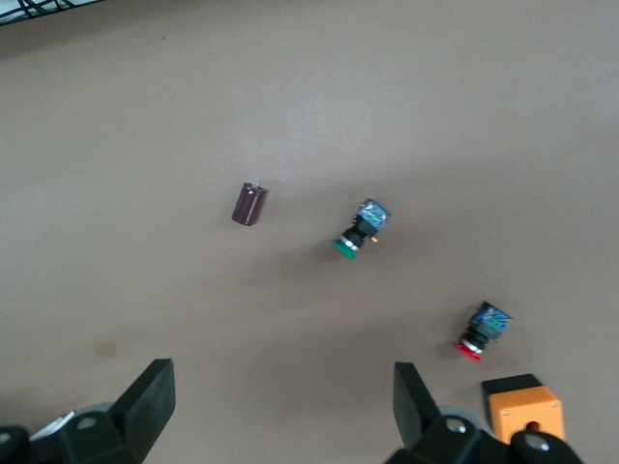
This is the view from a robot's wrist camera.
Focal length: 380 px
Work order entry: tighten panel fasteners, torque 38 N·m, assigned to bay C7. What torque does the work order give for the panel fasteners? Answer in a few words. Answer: 38 N·m
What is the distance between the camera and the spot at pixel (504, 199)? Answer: 19.5 inches
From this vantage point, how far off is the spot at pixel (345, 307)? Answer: 21.0 inches
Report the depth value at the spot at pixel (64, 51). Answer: 19.0 inches
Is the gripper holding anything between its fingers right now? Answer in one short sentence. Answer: No, there is nothing between the gripper's fingers.
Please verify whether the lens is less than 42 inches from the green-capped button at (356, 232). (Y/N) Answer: Y
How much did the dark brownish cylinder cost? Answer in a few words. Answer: Can't tell from the photo.
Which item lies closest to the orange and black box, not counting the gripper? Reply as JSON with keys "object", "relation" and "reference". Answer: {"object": "red-ended part", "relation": "next to", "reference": "orange and black box"}
